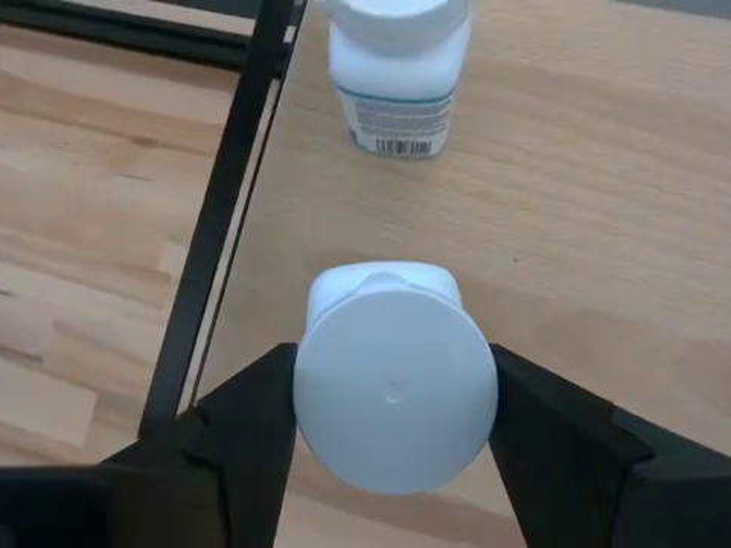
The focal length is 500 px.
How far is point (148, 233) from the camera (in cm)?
36.2
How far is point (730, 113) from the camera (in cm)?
17.7
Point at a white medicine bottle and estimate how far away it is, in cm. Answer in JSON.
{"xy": [393, 387], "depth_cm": 9.5}
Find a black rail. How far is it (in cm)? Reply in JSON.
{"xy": [221, 198], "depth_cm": 16.6}
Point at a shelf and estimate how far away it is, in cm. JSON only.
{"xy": [625, 181], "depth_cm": 18.0}
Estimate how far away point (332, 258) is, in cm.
19.2
